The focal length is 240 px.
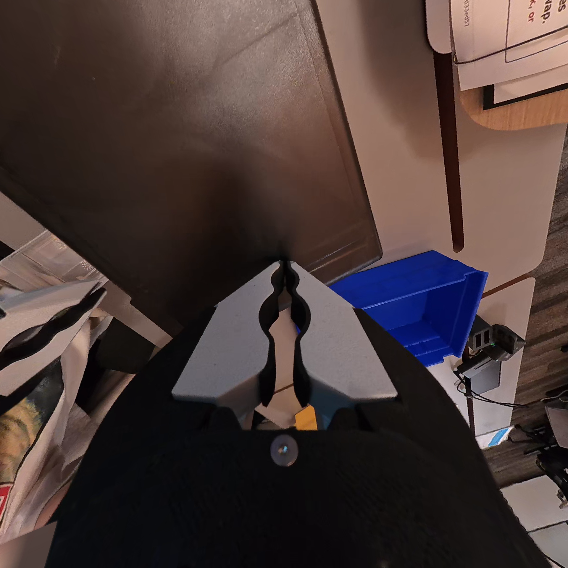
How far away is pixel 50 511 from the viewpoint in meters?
0.339

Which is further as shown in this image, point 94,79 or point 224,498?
point 94,79

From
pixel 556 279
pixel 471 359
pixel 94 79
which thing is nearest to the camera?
pixel 94 79

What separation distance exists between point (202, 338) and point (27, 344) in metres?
0.217

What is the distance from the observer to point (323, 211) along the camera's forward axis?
141mm

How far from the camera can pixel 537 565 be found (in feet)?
0.129

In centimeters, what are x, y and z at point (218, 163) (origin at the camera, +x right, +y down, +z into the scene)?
(-3.3, -6.0, 11.8)

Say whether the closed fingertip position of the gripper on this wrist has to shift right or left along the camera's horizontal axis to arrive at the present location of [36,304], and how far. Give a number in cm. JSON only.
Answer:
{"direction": "left", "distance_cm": 19.0}

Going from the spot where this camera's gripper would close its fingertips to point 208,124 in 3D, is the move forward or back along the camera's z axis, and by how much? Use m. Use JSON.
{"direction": "back", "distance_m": 0.045}

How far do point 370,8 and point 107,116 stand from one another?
309mm

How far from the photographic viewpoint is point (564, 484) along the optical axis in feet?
9.773

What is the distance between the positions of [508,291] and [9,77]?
775 millimetres

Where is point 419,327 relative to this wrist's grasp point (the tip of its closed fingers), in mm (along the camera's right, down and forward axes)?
(302, 113, 379)

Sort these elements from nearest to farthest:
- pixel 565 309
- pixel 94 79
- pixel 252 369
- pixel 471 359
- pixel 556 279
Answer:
pixel 252 369, pixel 94 79, pixel 471 359, pixel 556 279, pixel 565 309

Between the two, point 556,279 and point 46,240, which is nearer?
point 46,240

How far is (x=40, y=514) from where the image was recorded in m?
0.335

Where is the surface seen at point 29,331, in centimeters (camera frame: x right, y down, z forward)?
(-21.6, 4.0, 20.3)

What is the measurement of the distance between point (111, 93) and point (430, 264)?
1.455ft

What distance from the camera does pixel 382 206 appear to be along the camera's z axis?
0.376 m

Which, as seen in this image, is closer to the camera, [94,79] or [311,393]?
[311,393]

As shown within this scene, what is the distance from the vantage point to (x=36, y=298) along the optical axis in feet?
0.605

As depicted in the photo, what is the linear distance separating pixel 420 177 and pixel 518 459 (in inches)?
216.23

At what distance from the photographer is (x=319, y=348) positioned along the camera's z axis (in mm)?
78

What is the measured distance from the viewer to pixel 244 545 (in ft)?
0.126

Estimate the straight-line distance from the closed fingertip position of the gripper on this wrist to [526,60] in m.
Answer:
0.241

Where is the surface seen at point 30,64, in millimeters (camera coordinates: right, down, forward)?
(-94, -81, 88)

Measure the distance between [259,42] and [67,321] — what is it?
0.815 feet
